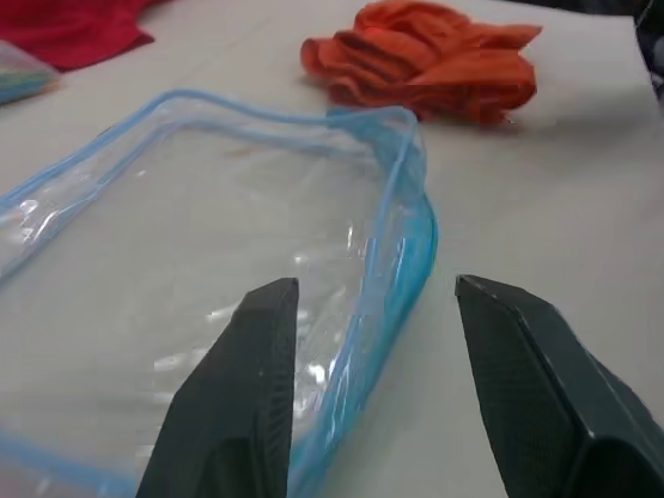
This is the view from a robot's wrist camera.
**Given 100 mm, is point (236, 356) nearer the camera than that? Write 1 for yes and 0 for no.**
1

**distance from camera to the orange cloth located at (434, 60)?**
approximately 381 mm

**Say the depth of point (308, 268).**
approximately 235 mm

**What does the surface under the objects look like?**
It is a plain, smooth, whitish surface, like a tabletop.

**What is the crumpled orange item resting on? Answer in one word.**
Table

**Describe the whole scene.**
A clear plastic bag or pouch with blue edging lies on a pale surface, with two dark gripper fingers in front of it. Behind it is a crumpled orange cloth, and a red cloth and part of another clear item are at the upper left.

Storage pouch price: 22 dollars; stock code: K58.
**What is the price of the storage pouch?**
22 dollars

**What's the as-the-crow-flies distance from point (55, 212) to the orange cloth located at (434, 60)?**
approximately 296 mm

